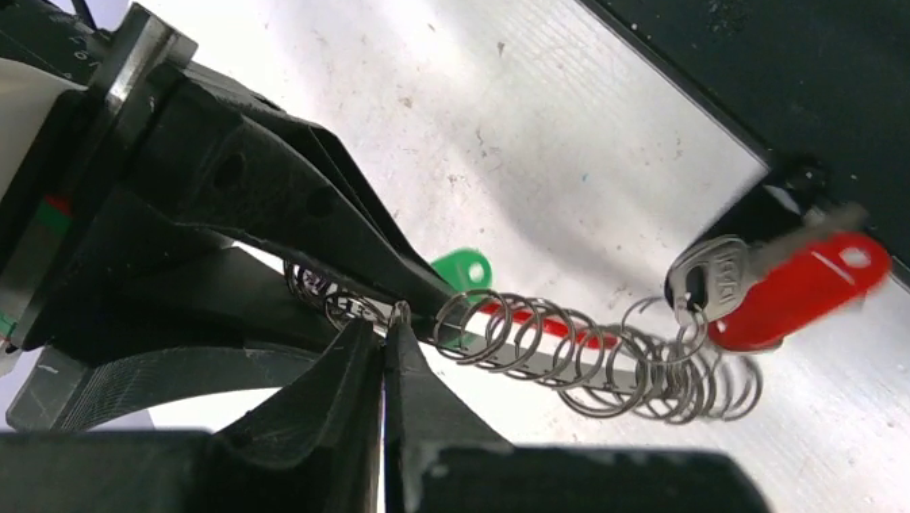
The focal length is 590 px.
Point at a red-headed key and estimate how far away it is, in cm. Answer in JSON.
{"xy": [829, 275], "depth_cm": 15.0}
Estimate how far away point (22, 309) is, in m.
0.11
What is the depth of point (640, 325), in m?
0.25
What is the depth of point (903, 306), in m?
0.18
